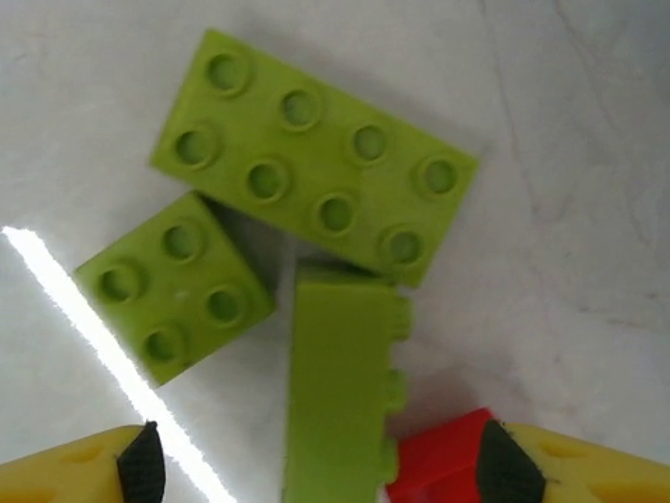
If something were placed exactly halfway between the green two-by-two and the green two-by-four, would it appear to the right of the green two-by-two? yes
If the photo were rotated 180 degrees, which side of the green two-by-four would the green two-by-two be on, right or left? right
